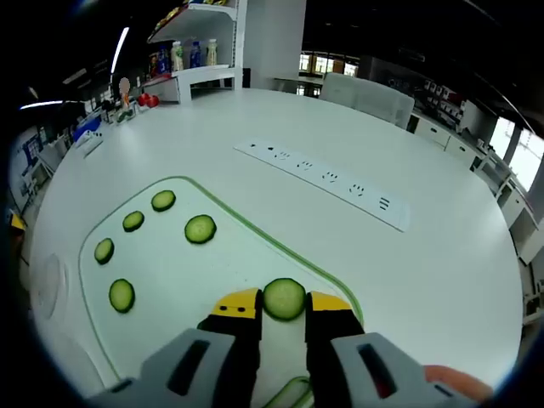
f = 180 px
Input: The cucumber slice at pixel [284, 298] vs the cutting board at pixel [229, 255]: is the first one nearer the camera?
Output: Yes
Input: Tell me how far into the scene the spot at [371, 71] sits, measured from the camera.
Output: 381.3 cm
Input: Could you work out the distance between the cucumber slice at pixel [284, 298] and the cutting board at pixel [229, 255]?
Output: 6.1 cm
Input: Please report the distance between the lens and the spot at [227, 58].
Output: 73.8 cm
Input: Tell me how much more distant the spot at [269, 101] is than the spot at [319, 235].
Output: 43.1 cm
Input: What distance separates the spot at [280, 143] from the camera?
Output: 31.9 cm
